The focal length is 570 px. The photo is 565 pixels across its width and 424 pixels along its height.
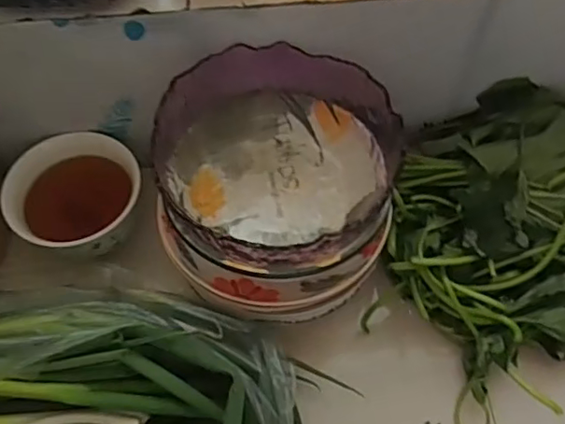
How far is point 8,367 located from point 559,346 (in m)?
0.44

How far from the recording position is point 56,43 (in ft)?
1.82

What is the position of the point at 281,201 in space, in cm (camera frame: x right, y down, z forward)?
(-0.1, -1.0, 52.1)

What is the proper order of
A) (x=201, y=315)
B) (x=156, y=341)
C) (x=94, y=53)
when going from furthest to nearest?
(x=94, y=53)
(x=201, y=315)
(x=156, y=341)

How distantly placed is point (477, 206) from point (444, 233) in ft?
0.12

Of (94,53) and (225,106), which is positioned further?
(94,53)

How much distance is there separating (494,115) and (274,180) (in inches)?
8.83

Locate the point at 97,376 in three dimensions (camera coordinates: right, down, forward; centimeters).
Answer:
(-14.2, 12.6, 44.0)

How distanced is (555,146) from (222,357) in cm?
35.7

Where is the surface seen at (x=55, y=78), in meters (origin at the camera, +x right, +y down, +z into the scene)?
(-0.224, -0.131, 0.566)

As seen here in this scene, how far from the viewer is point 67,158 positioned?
21.64 inches

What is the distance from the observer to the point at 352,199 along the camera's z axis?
48.6cm

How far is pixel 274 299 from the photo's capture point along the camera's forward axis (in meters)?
0.47

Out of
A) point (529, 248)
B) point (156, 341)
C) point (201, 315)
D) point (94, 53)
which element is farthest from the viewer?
point (94, 53)

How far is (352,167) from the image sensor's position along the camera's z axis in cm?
49.4

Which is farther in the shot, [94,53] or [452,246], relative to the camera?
[94,53]

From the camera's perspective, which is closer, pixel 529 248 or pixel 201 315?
pixel 201 315

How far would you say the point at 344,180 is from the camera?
49.4 cm

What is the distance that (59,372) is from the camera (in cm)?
43.4

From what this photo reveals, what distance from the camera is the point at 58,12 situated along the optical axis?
1.452ft

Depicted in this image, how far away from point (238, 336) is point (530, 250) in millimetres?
275

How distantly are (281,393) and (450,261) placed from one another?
0.18m

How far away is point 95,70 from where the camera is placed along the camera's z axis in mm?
586
